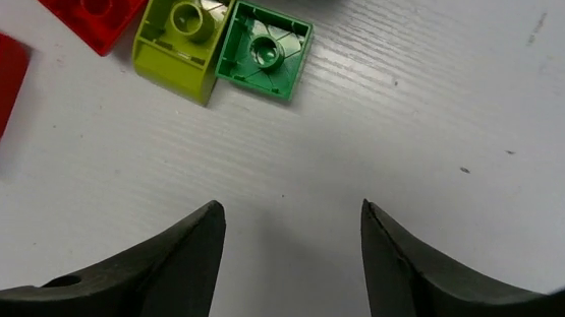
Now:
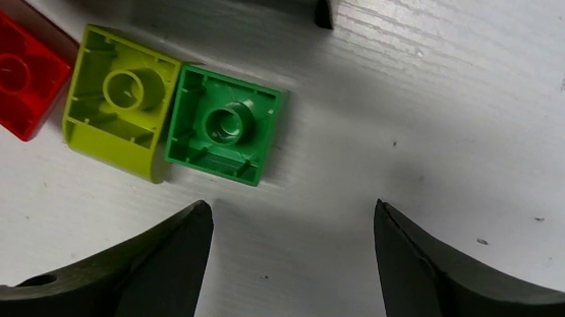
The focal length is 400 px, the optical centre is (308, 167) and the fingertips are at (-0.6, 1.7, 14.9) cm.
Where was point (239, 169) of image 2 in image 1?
[273, 89]
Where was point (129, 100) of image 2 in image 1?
[190, 27]
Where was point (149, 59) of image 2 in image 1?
out of view
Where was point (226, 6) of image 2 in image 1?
out of view
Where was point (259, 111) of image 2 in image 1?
[290, 45]
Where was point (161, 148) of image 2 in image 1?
[211, 69]
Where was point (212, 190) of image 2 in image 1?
[245, 113]
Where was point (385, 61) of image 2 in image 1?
[390, 16]
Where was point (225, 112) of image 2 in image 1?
[266, 40]
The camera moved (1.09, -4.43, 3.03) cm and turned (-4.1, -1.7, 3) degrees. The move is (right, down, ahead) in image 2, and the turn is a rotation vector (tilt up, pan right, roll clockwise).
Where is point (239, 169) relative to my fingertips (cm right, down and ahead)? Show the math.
Same point in image 1: (273, 89)
Lens distortion: small
Without the rotation = (273, 89) rotated by (4.1, 1.7, -3) degrees = (280, 61)
Shift in y = 61 - 169 = -108 px
Pixels from centre = 61 - 167 = -106 px
Depth = (focal length × move down - pixels from centre × move ahead) / shift = (400 × (-4.43) - (-106) × 3.03) / (-108) = (-1772 - (-321.18)) / (-108) = -1450.82 / (-108) = 13.4 cm
Right of the camera = (x - centre x) × depth / focal length = (239 - 308) × 13.4 / 400 = -2.3 cm
Down from the camera = (y - centre y) × depth / focal length = (169 - 167) × 13.4 / 400 = 0.1 cm
From the fingertips = (right, down, depth) - fingertips = (-2.3, 0.1, 13.4) - (-0.6, 1.7, 14.9) = (-1.7, -1.6, -1.5) cm
If I closed now, would that point be between the fingertips? no
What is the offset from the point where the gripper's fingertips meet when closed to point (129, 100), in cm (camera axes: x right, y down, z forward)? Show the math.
Same point in image 1: (190, 27)
Lens distortion: small
Without the rotation = (190, 27) rotated by (4.1, 1.7, -3) degrees = (192, 2)
Shift in y = 2 - 100 = -98 px
Pixels from centre = 2 - 167 = -165 px
Depth = (focal length × move down - pixels from centre × move ahead) / shift = (400 × (-4.43) - (-165) × 3.03) / (-98) = (-1772 - (-499.95)) / (-98) = -1272.05 / (-98) = 13.0 cm
Right of the camera = (x - centre x) × depth / focal length = (129 - 308) × 13.0 / 400 = -5.8 cm
Down from the camera = (y - centre y) × depth / focal length = (100 - 167) × 13.0 / 400 = -2.2 cm
From the fingertips = (right, down, depth) - fingertips = (-5.8, -2.2, 13.0) - (-0.6, 1.7, 14.9) = (-5.2, -3.9, -1.9) cm
If I closed now, would that point be between the fingertips? no
